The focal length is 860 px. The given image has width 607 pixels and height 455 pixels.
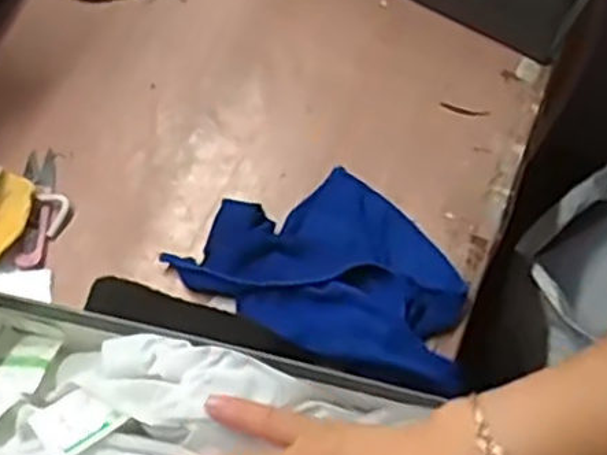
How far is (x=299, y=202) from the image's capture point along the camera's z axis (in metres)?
0.634

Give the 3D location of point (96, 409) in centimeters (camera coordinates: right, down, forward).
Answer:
(-11.4, 9.9, 47.7)

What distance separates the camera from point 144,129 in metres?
0.674

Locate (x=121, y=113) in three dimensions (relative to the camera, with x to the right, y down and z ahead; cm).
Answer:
(-14.6, -9.2, 68.0)

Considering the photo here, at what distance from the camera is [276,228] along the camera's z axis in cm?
61.8

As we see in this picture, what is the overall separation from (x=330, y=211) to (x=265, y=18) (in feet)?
0.676

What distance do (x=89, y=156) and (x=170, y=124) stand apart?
6.9cm

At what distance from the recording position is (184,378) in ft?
1.565

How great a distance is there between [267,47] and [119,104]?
0.444 feet

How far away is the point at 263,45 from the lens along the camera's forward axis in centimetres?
72.2

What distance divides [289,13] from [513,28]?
189 millimetres

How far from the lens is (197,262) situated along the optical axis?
0.608 metres

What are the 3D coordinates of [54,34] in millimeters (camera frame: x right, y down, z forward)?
(-211, -163, 709)

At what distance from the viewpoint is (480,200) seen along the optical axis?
0.643m

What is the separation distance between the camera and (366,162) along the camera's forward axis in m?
0.657

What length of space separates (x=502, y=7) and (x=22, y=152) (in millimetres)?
396

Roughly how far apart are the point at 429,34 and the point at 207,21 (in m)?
0.191

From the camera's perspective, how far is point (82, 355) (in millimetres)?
527
